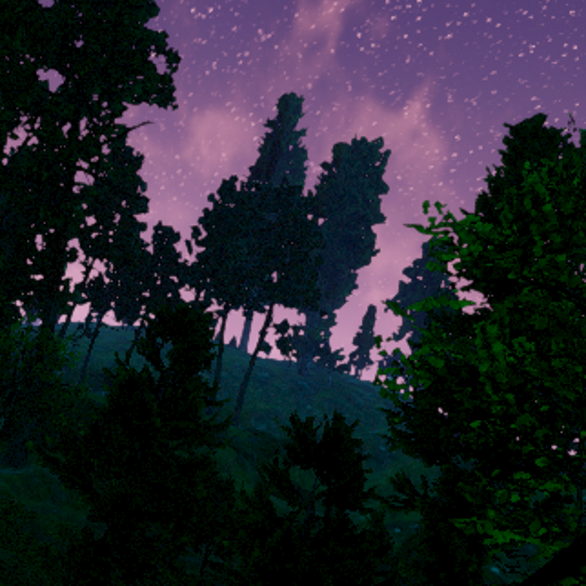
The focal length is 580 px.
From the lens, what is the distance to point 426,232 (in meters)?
12.1

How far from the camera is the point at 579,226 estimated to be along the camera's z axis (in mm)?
10275

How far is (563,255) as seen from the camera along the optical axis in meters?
7.68

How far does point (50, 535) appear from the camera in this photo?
2841cm

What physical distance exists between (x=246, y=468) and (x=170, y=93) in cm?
3993

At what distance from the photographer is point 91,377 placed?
74.6 metres

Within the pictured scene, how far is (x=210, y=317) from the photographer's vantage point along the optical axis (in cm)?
2590

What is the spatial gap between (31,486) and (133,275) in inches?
1415

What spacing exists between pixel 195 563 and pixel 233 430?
104 ft

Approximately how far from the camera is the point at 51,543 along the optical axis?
2776cm

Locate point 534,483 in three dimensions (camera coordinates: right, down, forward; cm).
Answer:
(512, 423, 1356)

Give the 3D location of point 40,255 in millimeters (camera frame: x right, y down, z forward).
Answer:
(-23411, -3356, 50924)

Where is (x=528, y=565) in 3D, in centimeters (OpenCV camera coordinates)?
(1832, 2200, 4908)

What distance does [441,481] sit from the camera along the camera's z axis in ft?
62.8

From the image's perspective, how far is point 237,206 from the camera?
245 feet
